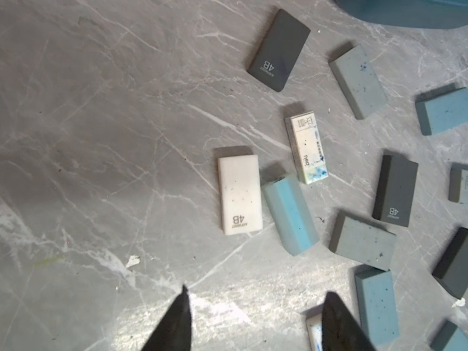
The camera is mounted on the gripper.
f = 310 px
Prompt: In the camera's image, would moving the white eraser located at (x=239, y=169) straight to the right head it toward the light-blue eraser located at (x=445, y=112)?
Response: yes

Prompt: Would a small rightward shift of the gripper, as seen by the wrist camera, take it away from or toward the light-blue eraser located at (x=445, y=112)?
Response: toward

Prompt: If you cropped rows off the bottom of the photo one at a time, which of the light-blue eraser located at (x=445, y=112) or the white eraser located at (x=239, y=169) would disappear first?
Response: the white eraser

